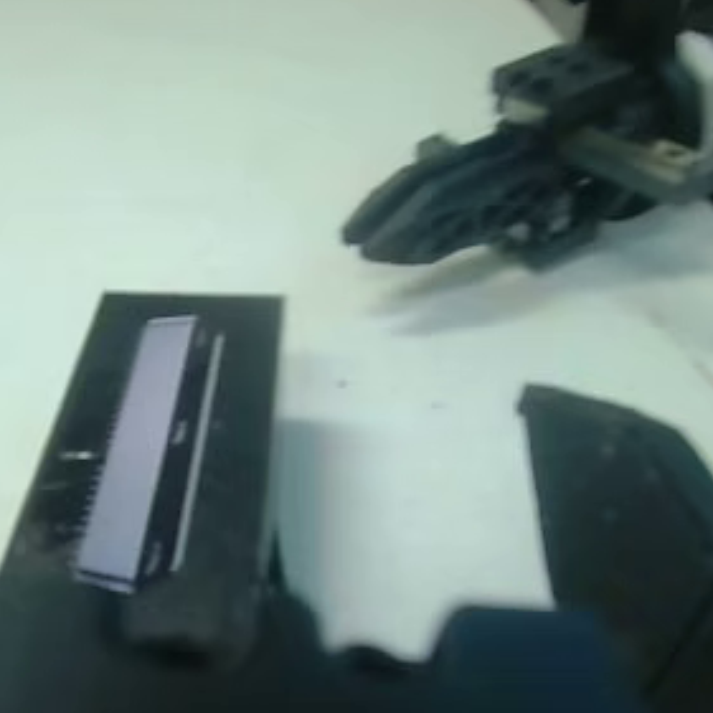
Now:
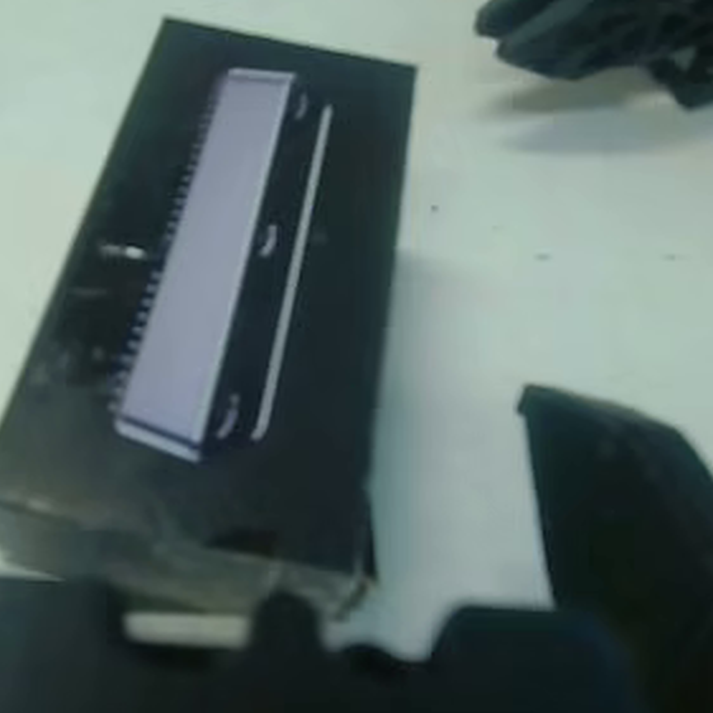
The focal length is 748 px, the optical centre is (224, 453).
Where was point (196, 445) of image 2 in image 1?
[127, 583]
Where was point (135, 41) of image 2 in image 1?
[98, 296]
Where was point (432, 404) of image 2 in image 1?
[350, 536]
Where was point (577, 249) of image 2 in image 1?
[461, 397]
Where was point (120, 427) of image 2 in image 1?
[71, 578]
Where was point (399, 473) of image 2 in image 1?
[326, 595]
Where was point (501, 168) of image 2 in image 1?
[393, 344]
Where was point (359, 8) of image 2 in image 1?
[271, 243]
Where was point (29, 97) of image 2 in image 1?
[18, 350]
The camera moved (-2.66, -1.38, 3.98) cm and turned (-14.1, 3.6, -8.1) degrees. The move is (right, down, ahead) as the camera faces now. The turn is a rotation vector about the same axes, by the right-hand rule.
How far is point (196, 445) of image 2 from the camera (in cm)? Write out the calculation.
In image 1: (127, 583)
Lens distortion: small
With the camera's turn undone = (127, 583) rotated by (14.1, -3.6, 8.1) degrees = (75, 380)
Disparity in x = 75 − 196 = -121 px
Pixels from centre = 75 − 224 = -149 px
Depth = (focal length × move right − pixels from centre × move ahead) ÷ disparity = (748 × (-2.66) − (-149) × 3.98) ÷ (-121) = (-1989.68 − (-593.02)) ÷ (-121) = -1396.66 ÷ (-121) = 11.5 cm
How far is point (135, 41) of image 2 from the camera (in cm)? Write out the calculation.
In image 1: (98, 296)
Lens distortion: small
With the camera's turn undone = (98, 296) rotated by (14.1, -3.6, 8.1) degrees = (75, 64)
Disparity in x = 75 − 135 = -60 px
Pixels from centre = 75 − 224 = -149 px
Depth = (focal length × move right − pixels from centre × move ahead) ÷ disparity = (748 × (-2.66) − (-149) × 3.98) ÷ (-60) = (-1989.68 − (-593.02)) ÷ (-60) = -1396.66 ÷ (-60) = 23.3 cm
